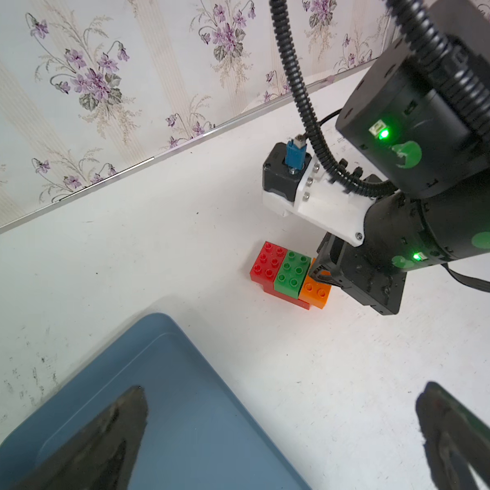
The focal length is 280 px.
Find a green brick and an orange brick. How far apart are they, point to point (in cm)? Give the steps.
Green brick: at (293, 271), depth ≈ 33.4 cm
Orange brick: at (315, 291), depth ≈ 32.0 cm
Difference across the image ≈ 3.2 cm
Depth difference = 33.4 - 32.0 = 1.4 cm
Total distance = sqrt(difference across the image^2 + depth difference^2) = sqrt(3.2^2 + 1.4^2) = 3.5 cm
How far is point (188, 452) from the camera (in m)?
0.274
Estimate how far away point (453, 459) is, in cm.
8.1
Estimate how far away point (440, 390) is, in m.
0.088
